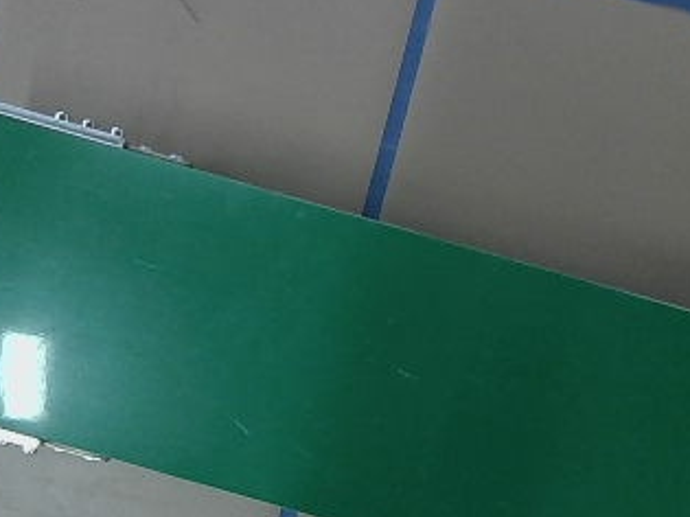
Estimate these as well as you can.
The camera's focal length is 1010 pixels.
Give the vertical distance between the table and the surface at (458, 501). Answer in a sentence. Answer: Its height is 7.2 centimetres.
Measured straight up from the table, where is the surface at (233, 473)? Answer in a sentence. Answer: It's 7.0 centimetres up.
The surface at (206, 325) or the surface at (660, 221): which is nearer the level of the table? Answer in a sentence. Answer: The surface at (660, 221) is lower.
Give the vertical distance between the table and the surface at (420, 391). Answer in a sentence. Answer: It's 7.2 centimetres up.
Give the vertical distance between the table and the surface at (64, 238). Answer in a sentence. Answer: It's 7.2 centimetres up.
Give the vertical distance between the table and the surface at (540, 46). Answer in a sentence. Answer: It's 0.0 centimetres up.
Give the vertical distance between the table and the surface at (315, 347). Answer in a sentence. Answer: It's 7.2 centimetres up.
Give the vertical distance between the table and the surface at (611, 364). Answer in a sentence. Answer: Its height is 7.3 centimetres.
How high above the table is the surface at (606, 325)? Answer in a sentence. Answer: Its height is 7.3 centimetres.
